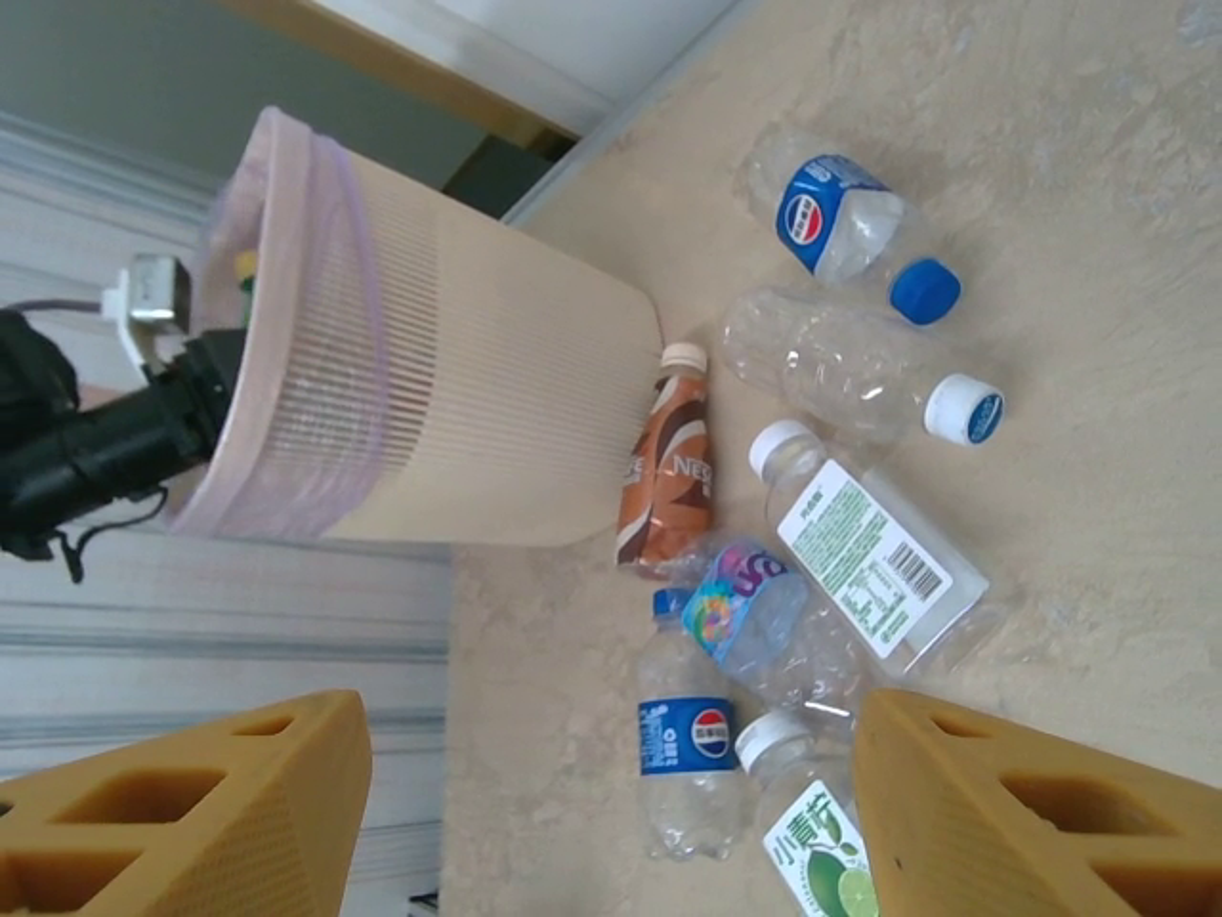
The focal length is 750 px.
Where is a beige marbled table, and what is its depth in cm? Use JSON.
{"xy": [1108, 249], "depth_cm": 34.1}
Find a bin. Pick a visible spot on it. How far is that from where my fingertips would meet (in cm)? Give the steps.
Where the fingertips would meet: pixel (612, 725), depth ≈ 9.4 cm
Bin: pixel (478, 421), depth ≈ 46.1 cm
Forward = object depth - fingertip depth = 46.1 - 9.4 = 36.7 cm
Right of the fingertips ≈ -7.9 cm
Down from the fingertips ≈ -5.4 cm
Straight-line distance = √(forward² + right² + down²) = √(36.7² + (-7.9)² + (-5.4)²) = 37.9 cm
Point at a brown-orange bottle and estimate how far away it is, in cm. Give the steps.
Location: (669, 478)
Edges: (632, 455), (712, 462)
Size in pixels = √((712 - 632)² + (462 - 455)²) = 80 px
Real size ≈ 5.4 cm
Distance from the camera = focal length × real size / size in pixels = 750 × 5.4 / 80 = 50.6 cm
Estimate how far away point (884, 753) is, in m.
0.085
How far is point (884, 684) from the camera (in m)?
0.368
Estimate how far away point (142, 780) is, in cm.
7.1
